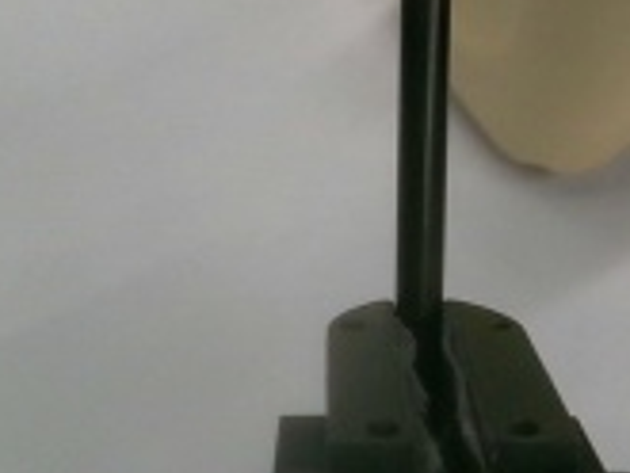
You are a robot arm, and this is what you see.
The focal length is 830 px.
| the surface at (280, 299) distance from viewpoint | 19.6 centimeters. |
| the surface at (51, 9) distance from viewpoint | 23.5 centimeters. |
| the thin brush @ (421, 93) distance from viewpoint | 11.5 centimeters. |
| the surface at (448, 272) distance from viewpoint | 20.6 centimeters. |
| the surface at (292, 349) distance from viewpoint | 19.0 centimeters. |
